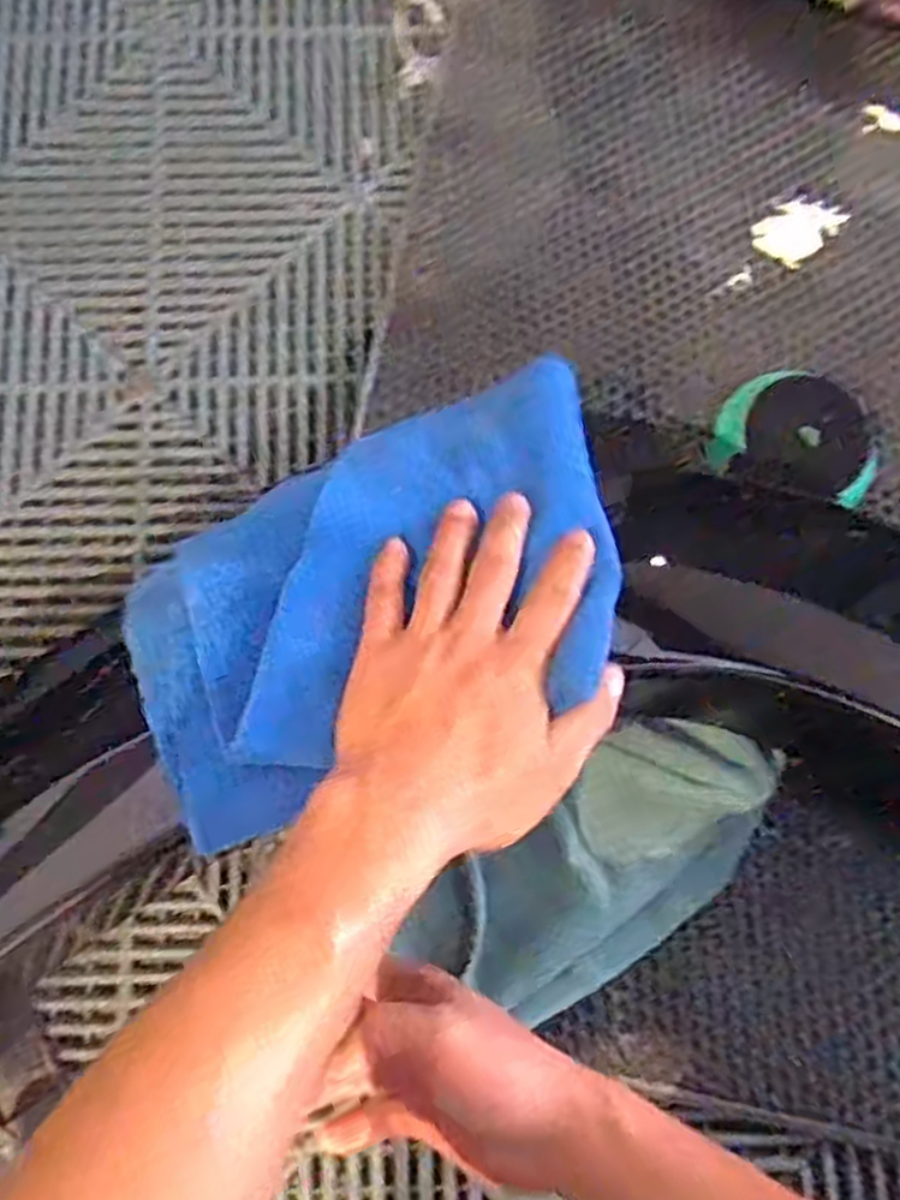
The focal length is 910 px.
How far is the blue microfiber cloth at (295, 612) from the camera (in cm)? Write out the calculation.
Endpoints: (142, 710), (607, 514)
True size ≈ 24.2 cm
Size in the image = sqrt((607 - 142)^2 + (710 - 514)^2) = 505 px
Distance from the camera = focal length * true size / size in the image = 910 * 24.2 / 505 = 43.6 cm
